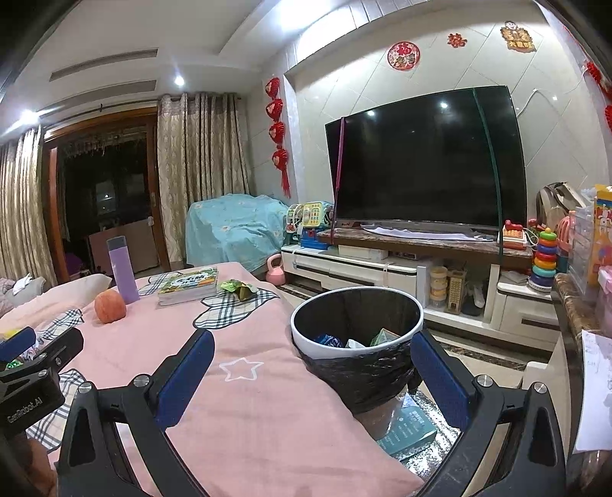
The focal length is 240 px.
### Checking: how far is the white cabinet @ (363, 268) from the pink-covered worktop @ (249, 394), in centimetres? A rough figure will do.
It's about 112 centimetres.

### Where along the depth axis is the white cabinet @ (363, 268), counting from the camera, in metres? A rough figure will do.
The white cabinet @ (363, 268) sits about 1.28 metres away.

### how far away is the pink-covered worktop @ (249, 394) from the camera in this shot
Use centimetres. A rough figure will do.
Estimated at 23 centimetres.

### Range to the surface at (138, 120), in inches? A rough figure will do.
Its depth is about 71 inches.

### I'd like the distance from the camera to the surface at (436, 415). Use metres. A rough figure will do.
0.40 metres from the camera.

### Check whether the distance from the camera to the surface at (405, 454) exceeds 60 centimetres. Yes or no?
No

